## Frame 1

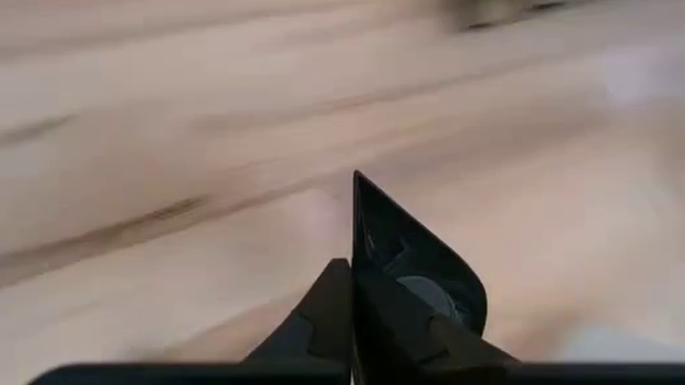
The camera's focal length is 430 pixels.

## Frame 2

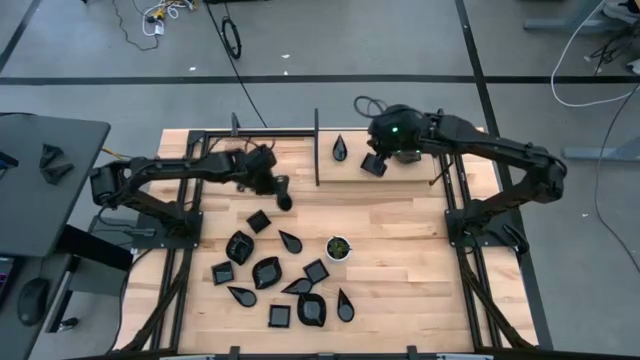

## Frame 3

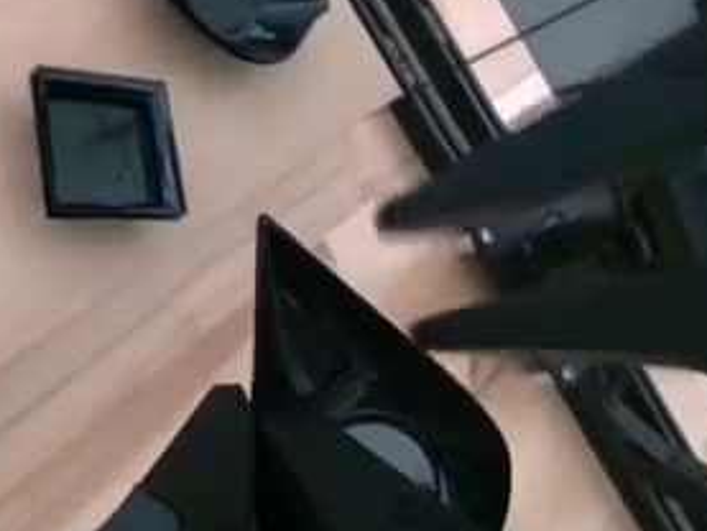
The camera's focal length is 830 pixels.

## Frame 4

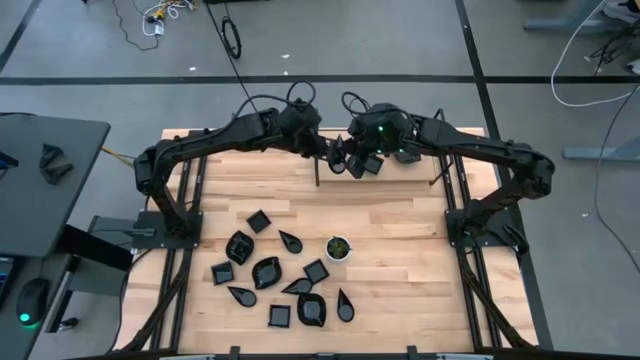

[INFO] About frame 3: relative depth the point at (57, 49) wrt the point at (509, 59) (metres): -0.323
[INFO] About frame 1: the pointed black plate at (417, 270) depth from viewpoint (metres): 0.115
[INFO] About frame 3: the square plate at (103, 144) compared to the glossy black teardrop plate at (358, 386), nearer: glossy black teardrop plate
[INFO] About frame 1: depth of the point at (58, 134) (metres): 0.135
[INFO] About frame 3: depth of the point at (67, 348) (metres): 0.363
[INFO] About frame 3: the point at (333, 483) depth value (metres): 0.077
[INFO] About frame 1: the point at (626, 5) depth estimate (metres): 0.271
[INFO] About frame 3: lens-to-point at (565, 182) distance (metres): 0.114
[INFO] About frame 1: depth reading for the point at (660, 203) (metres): 0.323
